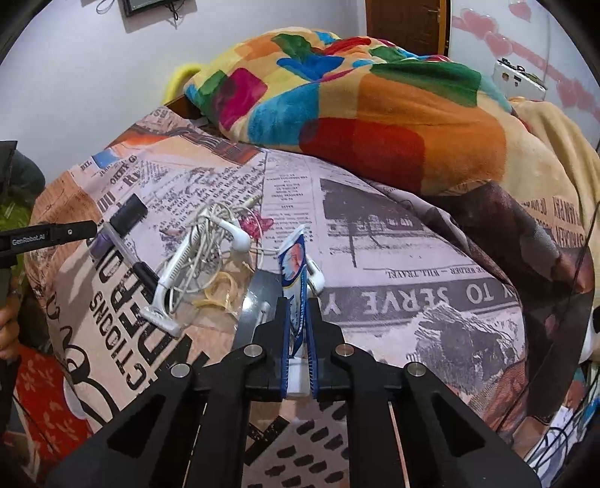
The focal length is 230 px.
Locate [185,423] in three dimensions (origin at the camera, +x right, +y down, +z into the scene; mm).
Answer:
(-32, 52, 48)

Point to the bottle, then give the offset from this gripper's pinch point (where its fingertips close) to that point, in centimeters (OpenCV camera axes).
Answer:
(129, 214), offset (-17.4, -7.3, 6.8)

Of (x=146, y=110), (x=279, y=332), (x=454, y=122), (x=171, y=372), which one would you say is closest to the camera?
(x=171, y=372)

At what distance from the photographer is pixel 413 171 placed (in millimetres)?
214

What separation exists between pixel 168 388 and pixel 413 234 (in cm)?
18.2

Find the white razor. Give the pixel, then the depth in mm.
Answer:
(163, 288), 144 mm

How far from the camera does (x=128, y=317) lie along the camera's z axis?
0.15 meters

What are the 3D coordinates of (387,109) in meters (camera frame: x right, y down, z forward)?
(0.109, -0.161, 0.216)

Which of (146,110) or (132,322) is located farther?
(146,110)

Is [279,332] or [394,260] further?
[394,260]

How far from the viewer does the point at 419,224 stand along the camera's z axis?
0.17 m

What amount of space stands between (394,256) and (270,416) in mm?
135

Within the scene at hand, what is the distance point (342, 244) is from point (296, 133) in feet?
0.69

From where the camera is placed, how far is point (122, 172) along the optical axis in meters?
0.31

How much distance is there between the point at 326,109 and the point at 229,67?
40.7 centimetres

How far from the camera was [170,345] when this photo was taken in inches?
5.46

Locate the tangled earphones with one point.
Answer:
(213, 240)

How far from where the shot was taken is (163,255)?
0.18 metres

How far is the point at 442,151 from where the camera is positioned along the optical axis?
0.19 metres

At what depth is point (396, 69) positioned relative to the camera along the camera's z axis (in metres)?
0.21
